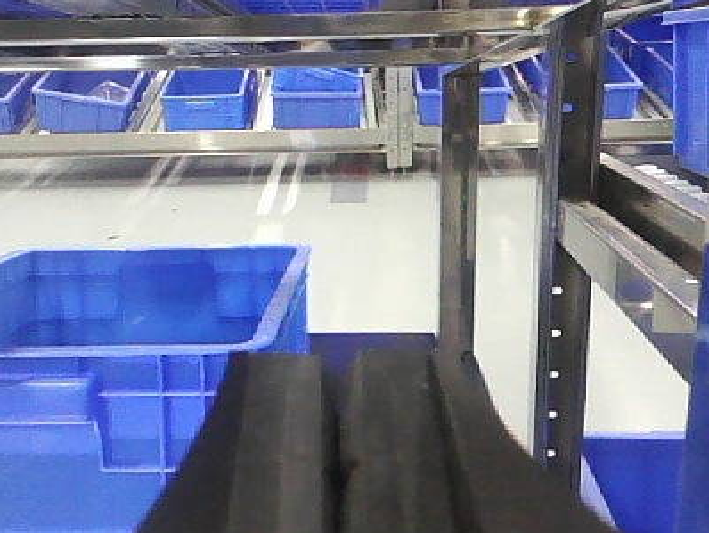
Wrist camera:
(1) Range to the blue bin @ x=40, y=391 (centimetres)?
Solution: 56.8
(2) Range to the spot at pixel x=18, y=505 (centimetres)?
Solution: 59.1
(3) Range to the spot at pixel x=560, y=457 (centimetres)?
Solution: 95.8
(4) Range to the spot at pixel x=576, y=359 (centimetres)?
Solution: 94.2
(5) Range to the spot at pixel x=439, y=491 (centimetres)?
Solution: 9.1
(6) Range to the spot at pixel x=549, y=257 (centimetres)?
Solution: 91.2
